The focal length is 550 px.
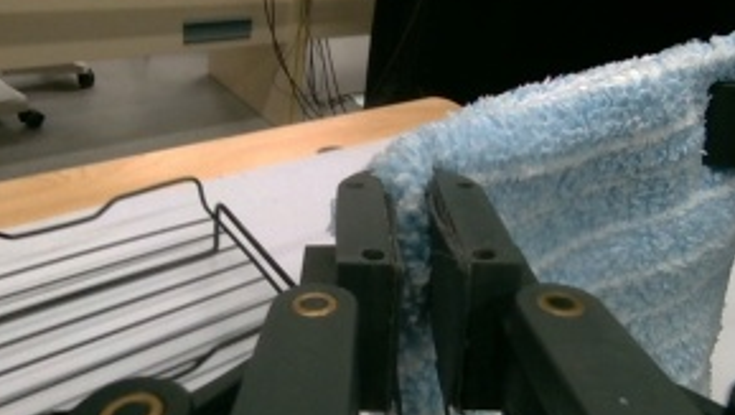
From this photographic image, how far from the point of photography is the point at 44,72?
189.2cm

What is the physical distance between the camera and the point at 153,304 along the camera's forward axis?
1.135 feet

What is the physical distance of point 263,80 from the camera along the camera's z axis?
1887 millimetres

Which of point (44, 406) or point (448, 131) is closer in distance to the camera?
point (448, 131)

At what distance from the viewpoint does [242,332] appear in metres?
0.341

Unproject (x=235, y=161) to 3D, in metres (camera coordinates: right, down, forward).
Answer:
(-0.131, -0.046, 0.541)

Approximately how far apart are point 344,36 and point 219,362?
1636 millimetres

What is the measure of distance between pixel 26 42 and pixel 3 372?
3.981ft

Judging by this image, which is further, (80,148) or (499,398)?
(80,148)

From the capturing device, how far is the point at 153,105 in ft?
6.155

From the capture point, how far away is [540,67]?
148.4 centimetres

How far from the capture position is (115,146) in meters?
1.614

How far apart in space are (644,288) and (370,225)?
0.117 metres

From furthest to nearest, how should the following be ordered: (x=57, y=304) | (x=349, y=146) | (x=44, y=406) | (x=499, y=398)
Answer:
(x=349, y=146), (x=57, y=304), (x=44, y=406), (x=499, y=398)

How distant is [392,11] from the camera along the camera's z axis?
5.013 feet

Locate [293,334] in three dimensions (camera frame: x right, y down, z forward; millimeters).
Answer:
(-9, 15, 66)

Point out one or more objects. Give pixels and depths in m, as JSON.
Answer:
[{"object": "towel", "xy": [596, 225], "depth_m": 0.158}]

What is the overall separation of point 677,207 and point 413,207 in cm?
10.1
